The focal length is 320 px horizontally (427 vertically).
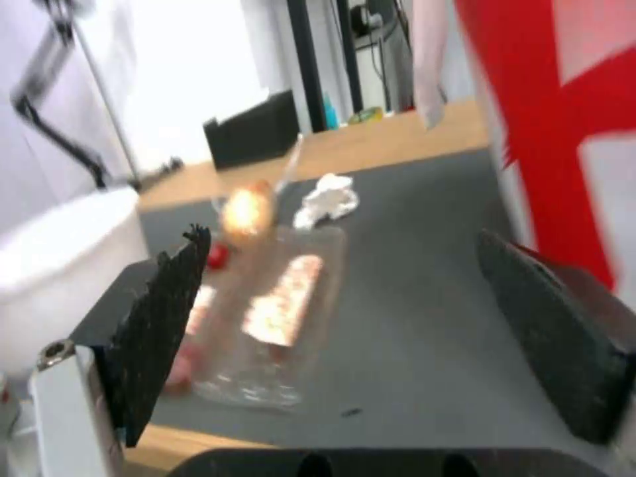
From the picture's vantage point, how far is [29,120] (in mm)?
876

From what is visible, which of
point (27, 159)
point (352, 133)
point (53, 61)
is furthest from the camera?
point (27, 159)

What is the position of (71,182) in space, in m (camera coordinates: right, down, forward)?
(-0.922, -0.151, 1.193)

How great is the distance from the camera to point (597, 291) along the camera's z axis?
8.2cm

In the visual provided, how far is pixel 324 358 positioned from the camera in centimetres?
28.0

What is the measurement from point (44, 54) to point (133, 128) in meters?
0.246

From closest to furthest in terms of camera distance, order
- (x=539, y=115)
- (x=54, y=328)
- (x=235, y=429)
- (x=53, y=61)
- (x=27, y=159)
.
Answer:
(x=539, y=115) < (x=235, y=429) < (x=54, y=328) < (x=53, y=61) < (x=27, y=159)

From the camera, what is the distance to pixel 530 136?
0.509ft

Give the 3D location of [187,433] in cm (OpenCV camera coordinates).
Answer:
(-10.8, 12.2, 26.5)

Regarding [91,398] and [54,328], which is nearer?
[91,398]

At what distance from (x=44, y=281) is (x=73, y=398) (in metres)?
0.369

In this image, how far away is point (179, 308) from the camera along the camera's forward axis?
102 mm

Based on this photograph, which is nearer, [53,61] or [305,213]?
[305,213]

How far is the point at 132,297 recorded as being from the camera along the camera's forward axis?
8.5 centimetres

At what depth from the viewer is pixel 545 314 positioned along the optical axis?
87 mm

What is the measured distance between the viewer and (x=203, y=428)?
0.865 feet

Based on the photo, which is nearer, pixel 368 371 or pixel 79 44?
pixel 368 371

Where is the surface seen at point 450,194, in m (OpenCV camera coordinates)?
(0.174, -0.042, 0.422)

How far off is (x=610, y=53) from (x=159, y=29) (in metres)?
1.007

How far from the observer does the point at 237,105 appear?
2.559 feet

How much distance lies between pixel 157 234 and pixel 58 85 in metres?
0.762

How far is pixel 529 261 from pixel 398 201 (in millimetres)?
359

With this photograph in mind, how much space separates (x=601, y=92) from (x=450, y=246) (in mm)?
228
